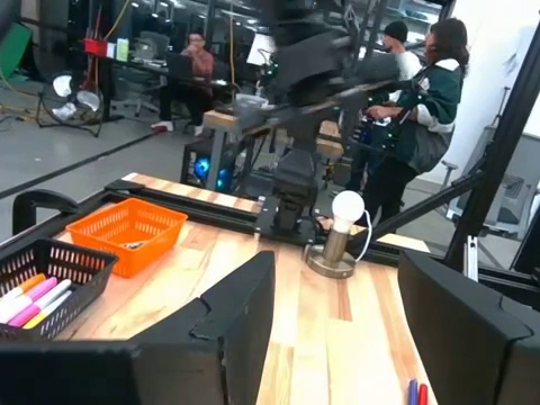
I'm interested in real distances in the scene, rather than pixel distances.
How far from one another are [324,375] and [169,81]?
13.864 feet

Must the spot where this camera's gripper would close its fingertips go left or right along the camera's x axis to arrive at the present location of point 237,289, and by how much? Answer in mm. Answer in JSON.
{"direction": "left", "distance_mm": 28}

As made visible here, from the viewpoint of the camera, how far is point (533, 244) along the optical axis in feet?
7.722

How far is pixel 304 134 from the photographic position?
0.655 m

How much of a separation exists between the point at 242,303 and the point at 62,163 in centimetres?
358.3

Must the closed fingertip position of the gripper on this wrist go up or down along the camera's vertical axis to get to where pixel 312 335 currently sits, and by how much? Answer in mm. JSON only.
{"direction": "down", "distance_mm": 165}

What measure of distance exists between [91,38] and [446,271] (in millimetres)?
4510

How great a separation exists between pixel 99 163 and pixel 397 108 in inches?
103.46

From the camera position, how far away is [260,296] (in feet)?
0.276

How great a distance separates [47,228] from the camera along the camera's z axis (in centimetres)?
60.5

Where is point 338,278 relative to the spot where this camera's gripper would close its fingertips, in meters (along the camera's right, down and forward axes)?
(0.104, 0.119, 0.549)

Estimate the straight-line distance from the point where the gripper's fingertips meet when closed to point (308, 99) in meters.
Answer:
0.306

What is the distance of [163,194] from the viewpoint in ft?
2.705

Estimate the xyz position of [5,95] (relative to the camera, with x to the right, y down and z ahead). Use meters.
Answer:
(-2.869, -1.170, 4.260)

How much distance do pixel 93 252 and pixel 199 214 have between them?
0.286 metres

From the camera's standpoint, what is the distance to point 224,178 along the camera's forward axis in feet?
7.628

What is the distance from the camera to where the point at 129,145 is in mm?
4015

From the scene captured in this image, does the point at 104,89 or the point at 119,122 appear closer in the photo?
the point at 104,89

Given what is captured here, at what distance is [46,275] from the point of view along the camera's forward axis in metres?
0.509

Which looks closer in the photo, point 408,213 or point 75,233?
point 75,233

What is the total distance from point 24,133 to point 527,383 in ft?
14.538

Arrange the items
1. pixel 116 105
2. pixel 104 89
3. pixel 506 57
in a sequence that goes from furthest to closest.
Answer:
pixel 116 105 → pixel 104 89 → pixel 506 57

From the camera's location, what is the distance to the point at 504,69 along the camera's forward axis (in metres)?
3.444

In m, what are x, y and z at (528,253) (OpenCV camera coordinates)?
(1.817, 0.361, 2.375)

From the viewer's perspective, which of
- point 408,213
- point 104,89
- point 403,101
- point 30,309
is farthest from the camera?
point 104,89

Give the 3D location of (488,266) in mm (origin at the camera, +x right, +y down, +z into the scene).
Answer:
(495, 144, 774)
